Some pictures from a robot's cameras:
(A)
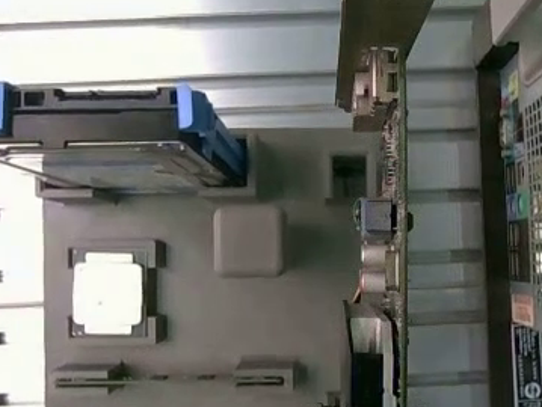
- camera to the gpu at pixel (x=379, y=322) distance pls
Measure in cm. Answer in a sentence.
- By my estimate, the gpu at pixel (x=379, y=322) is 13.8 centimetres from the camera.
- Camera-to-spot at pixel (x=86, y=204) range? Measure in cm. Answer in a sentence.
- The z-distance from the camera to the spot at pixel (x=86, y=204) is 39.4 centimetres.
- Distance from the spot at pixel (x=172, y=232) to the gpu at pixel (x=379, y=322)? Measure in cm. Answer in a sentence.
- The distance separating the gpu at pixel (x=379, y=322) and the spot at pixel (x=172, y=232) is roughly 26.6 centimetres.
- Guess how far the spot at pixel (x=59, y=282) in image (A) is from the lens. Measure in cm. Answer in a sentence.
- The spot at pixel (x=59, y=282) in image (A) lies at roughly 39.1 centimetres from the camera.
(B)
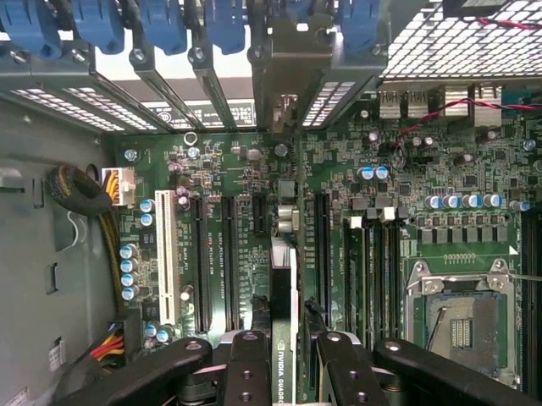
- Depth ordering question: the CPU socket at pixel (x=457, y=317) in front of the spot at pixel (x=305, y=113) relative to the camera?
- no
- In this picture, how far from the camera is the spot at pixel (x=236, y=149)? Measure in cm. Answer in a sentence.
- The spot at pixel (x=236, y=149) is at a depth of 22.3 centimetres.
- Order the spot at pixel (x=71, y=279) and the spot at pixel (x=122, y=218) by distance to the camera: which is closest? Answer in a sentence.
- Checking the spot at pixel (x=71, y=279) against the spot at pixel (x=122, y=218), the one with less depth is the spot at pixel (x=71, y=279).
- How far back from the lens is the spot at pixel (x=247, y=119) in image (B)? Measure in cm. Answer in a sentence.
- The distance between the lens and the spot at pixel (x=247, y=119) in image (B) is 19.4 centimetres.
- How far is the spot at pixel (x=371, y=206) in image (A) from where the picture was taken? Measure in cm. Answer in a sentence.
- The spot at pixel (x=371, y=206) in image (A) has a depth from the camera of 14.8 centimetres.
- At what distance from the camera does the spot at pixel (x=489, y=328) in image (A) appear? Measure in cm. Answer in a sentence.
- The spot at pixel (x=489, y=328) in image (A) appears at a camera distance of 35.5 centimetres.
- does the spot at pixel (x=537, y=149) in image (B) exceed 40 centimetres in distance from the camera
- no
